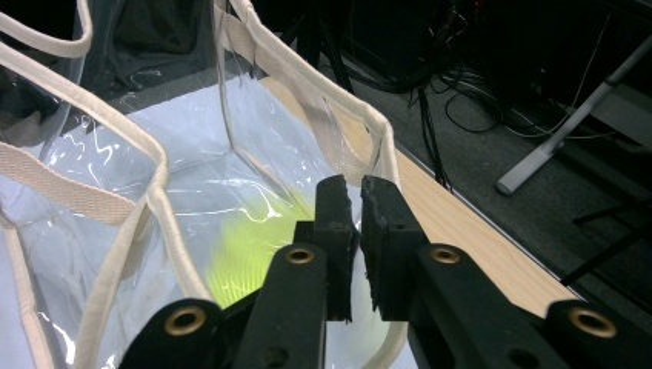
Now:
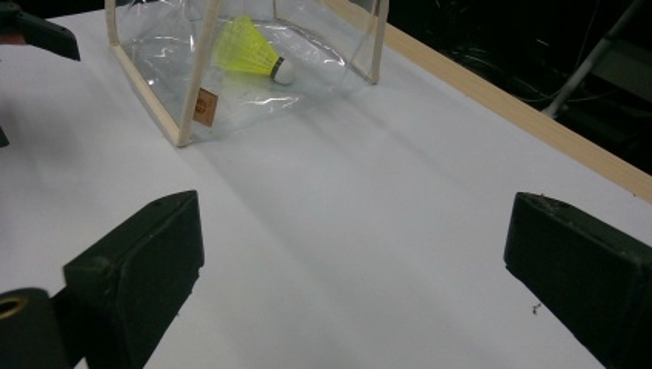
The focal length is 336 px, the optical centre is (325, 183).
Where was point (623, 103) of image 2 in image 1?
[620, 140]
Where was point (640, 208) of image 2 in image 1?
out of view
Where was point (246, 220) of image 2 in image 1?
out of view
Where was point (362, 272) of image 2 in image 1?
out of view
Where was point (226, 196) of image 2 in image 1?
out of view
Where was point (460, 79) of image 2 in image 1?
[459, 228]
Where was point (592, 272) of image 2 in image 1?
on the gripper
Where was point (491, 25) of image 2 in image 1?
[486, 51]
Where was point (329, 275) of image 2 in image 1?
out of view
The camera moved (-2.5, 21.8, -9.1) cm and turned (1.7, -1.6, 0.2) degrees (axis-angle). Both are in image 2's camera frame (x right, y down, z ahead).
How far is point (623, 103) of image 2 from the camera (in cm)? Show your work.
Match in image 1: (620, 140)
Lens distortion: small
Corrected for the turn = (620, 140) rotated by (-1.7, 1.6, -0.2) degrees = (636, 148)
Shift in y = 148 − 103 = 45 px
Pixels from centre = 148 − 183 = -35 px
Depth = (focal length × move down − pixels from centre × move ahead) / shift = (336 × 21.8 − (-35) × (-9.1)) / 45 = (7324.8 − 318.5) / 45 = 7006.3 / 45 = 155.7 cm
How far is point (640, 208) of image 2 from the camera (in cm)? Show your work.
Match in image 1: out of view, so can't triangulate
Depth ≈ 32.4 cm
